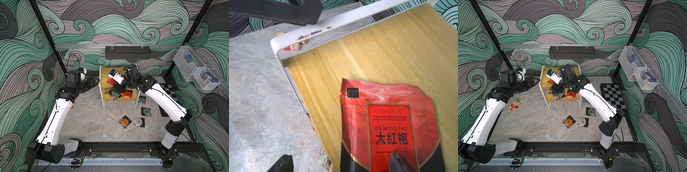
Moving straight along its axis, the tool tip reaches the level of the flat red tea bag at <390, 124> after 0.5 in.
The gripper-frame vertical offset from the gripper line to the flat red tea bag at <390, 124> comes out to 0.8 in up.
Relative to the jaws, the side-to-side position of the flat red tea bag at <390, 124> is 1.4 in right.
